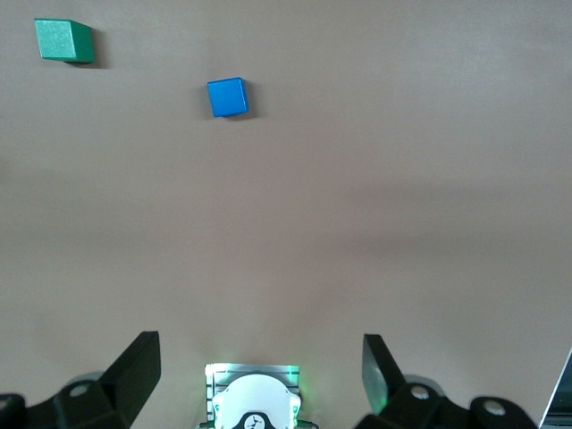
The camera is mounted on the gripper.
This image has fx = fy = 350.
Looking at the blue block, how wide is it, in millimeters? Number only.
54
